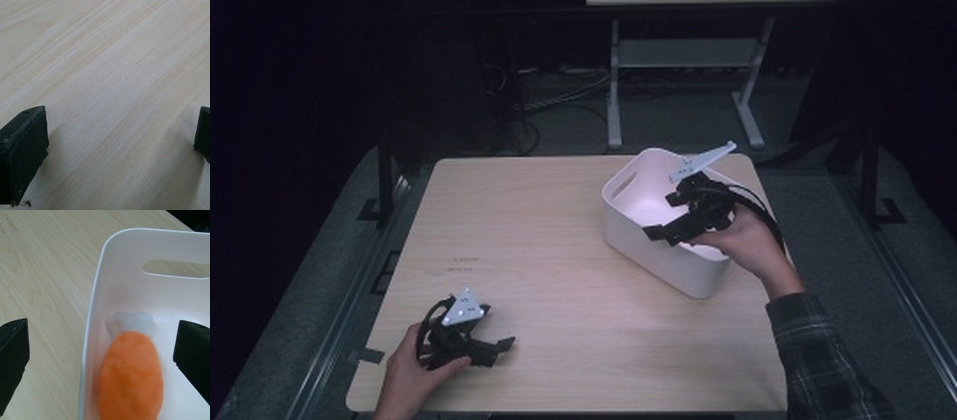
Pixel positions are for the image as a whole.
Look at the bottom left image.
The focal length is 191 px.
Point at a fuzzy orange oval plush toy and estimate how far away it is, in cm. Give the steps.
Location: (132, 378)
Edges: (99, 375), (162, 375)
Span in pixels = 162 − 99 = 63 px
True span ≈ 8.0 cm
Distance from the camera = focal length × true span ÷ span in pixels = 191 × 8.0 ÷ 63 = 24.3 cm
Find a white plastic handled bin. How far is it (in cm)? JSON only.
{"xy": [178, 243], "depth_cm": 18.8}
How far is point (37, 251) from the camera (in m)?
0.371
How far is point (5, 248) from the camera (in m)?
0.376
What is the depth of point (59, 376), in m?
0.262
